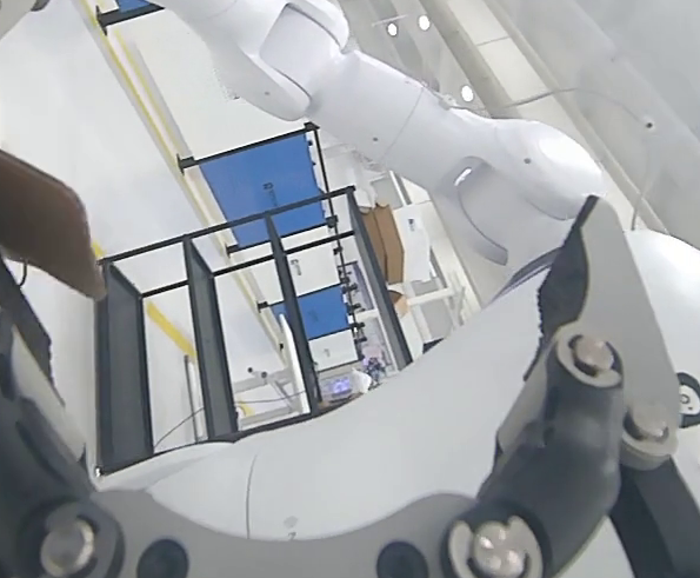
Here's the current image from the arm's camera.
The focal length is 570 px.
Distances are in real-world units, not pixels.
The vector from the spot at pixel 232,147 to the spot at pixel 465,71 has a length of 3.0 m.
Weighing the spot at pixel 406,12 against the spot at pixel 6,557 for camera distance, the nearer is the spot at pixel 6,557.
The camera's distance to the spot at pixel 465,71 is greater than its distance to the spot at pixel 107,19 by 2.7 m.
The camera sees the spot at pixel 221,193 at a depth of 3.9 m.
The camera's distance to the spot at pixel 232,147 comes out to 3.9 m.
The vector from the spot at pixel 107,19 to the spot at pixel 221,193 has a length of 1.4 m.
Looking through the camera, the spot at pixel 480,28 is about 5.4 m away.
